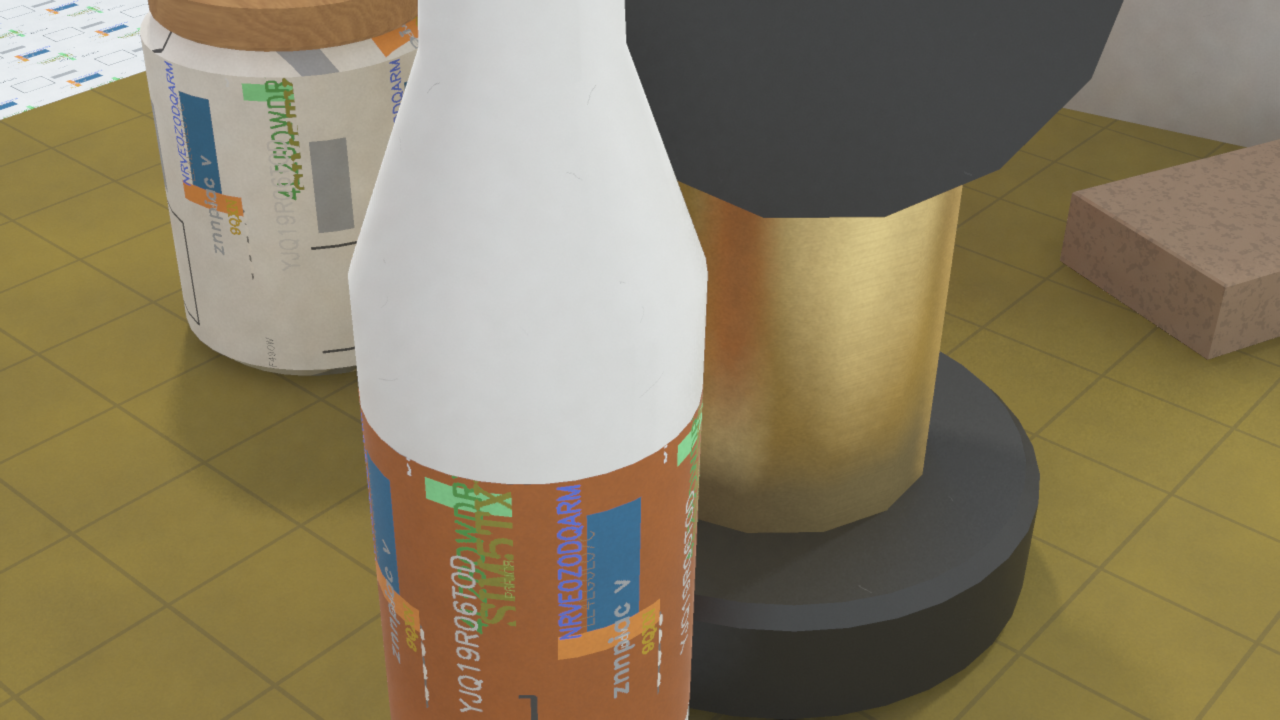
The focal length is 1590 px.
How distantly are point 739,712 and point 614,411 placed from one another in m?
0.14

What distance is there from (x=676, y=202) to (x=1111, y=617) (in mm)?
204

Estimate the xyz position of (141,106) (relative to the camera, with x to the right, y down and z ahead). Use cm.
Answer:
(-20.4, -10.4, 65.1)

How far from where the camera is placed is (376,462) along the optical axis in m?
0.27

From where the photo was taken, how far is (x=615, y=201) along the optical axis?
0.24 metres

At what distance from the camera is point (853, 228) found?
0.33 m

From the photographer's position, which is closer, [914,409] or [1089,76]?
[1089,76]

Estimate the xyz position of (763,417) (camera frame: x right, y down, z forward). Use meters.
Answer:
(0.027, 0.013, 0.353)

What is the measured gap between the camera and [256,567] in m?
0.41

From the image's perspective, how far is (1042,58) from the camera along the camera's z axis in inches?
11.41

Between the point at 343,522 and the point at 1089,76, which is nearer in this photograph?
the point at 1089,76

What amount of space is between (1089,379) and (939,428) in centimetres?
10.5

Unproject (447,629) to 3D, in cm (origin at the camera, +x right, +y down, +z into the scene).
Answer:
(-3.3, 4.7, 27.5)

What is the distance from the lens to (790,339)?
1.122 feet

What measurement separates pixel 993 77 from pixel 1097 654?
164 millimetres

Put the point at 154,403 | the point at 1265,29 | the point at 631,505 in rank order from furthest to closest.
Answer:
the point at 1265,29, the point at 154,403, the point at 631,505

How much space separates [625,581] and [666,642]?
23mm

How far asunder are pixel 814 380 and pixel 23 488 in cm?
22.9

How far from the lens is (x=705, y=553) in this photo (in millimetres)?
364

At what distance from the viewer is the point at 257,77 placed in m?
0.43

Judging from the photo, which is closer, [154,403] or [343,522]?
[343,522]

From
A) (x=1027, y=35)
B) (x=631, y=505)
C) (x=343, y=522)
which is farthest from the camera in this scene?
(x=343, y=522)

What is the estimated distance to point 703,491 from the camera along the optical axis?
37.0 cm
